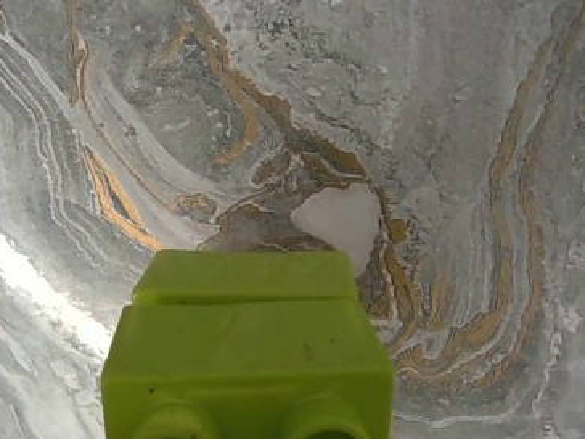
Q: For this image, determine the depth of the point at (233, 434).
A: 64 millimetres
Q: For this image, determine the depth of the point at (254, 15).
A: 134 millimetres
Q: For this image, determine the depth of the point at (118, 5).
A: 133 millimetres
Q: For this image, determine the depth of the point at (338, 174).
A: 142 millimetres
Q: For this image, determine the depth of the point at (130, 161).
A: 141 millimetres
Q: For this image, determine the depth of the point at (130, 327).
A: 72 millimetres
